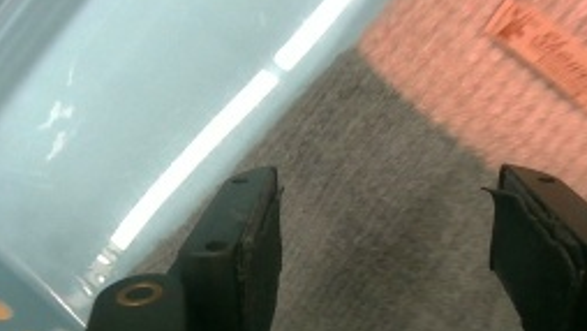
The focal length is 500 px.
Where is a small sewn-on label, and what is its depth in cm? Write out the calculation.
Location: (523, 31)
Edge pixels: (537, 70), (565, 33)
Apparent span = √((565 - 537)² + (70 - 33)²) = 46 px
Physical span ≈ 1.4 cm
Distance = focal length · physical span / apparent span = 500 · 1.4 / 46 = 15.2 cm
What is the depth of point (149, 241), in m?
0.16
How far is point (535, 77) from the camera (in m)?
0.15
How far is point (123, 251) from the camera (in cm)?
16.1
